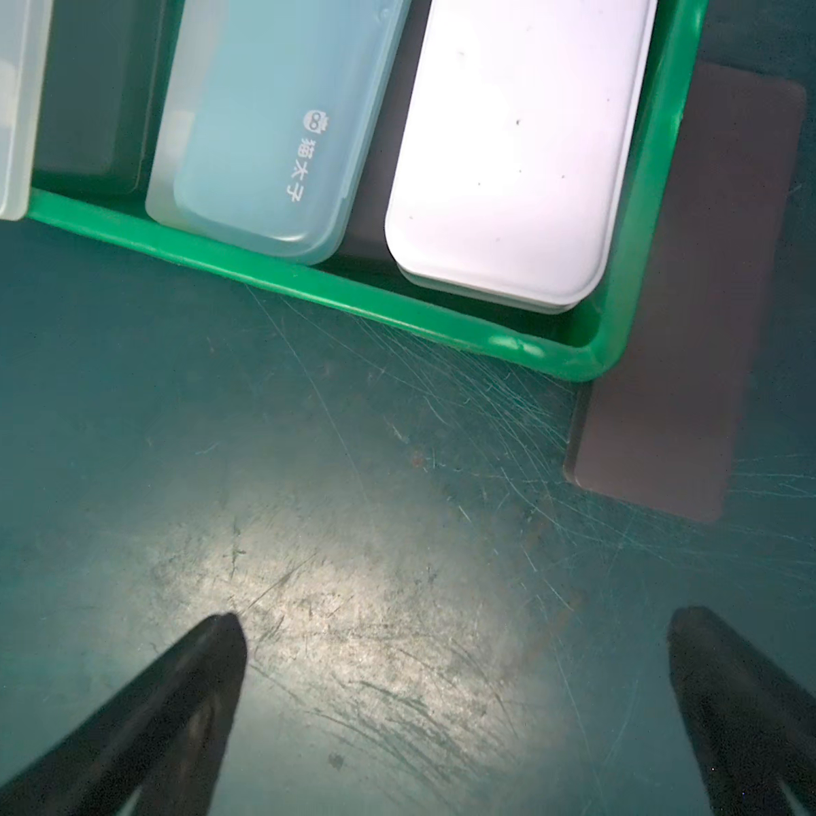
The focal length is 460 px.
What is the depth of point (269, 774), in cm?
22.9
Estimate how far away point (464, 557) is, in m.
0.231
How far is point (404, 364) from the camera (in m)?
0.236
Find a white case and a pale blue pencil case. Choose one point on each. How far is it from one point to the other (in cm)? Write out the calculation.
White case: at (500, 222), depth ≈ 18.1 cm
Pale blue pencil case: at (287, 111), depth ≈ 19.7 cm
Offset across the image ≈ 10.3 cm
Depth offset = 19.7 − 18.1 = 1.6 cm
Straight-line distance = √(offset across the image² + depth offset²) = √(10.3² + 1.6²) = 10.4 cm
